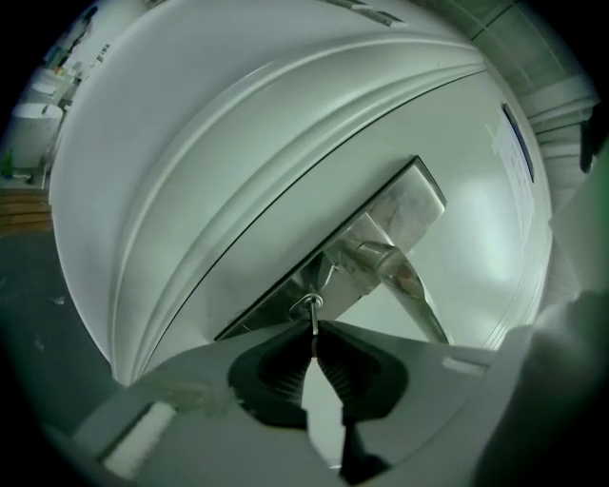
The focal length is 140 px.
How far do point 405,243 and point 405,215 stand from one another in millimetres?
30

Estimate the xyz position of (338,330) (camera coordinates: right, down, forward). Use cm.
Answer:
(2.0, 5.5, 8.3)

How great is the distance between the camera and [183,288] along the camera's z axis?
12.8 cm

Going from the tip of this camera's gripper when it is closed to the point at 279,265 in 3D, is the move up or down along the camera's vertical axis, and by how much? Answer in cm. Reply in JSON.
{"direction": "up", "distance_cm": 3.4}

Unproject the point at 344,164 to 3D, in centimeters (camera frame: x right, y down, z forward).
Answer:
(3.7, -7.8, 12.5)

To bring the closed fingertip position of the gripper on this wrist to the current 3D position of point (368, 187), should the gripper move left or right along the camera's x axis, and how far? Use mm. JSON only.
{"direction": "right", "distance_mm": 52}

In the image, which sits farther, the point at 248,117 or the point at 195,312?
the point at 195,312

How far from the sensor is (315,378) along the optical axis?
0.157 metres

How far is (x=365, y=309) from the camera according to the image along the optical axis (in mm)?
144

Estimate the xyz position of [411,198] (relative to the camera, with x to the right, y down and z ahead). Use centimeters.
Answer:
(11.0, -4.9, 12.8)

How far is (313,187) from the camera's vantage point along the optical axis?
4.93 inches

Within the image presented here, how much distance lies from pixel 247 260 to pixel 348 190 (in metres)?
0.115

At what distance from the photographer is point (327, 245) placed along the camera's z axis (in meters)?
0.121

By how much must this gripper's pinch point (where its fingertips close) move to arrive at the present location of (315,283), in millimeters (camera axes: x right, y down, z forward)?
(0, -18, 16)

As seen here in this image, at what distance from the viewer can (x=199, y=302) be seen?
0.132 meters

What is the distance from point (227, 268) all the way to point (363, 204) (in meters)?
0.144

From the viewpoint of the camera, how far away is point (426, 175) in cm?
12.4

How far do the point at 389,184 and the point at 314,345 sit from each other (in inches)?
6.35

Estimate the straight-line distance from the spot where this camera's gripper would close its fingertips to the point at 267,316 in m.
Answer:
0.053

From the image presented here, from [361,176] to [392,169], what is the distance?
37mm

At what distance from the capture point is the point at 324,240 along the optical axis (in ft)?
0.428

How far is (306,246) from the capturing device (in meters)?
0.130

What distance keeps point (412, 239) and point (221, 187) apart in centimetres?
19.9
